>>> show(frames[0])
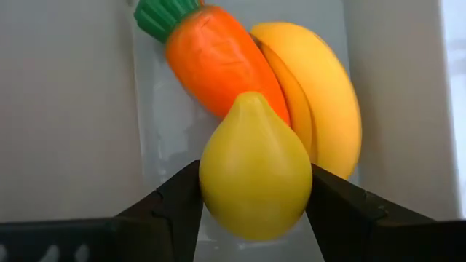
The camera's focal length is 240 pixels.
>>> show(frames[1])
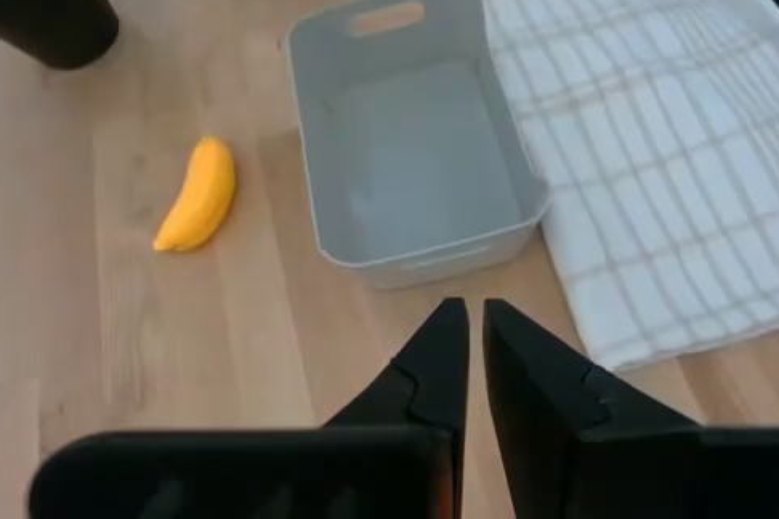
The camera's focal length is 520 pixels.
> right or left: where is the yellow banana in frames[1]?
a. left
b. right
a.
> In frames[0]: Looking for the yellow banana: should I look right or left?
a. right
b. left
a.
